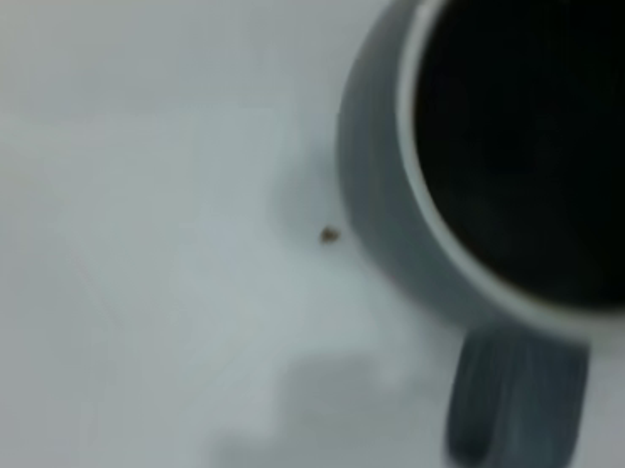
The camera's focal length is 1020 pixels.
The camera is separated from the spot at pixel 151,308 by 28 cm.
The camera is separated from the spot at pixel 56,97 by 28 cm.
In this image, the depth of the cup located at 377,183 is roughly 28 cm.
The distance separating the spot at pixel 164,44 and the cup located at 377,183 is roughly 7 cm.
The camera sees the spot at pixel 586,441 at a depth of 28 cm.
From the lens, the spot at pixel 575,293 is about 28 cm away.
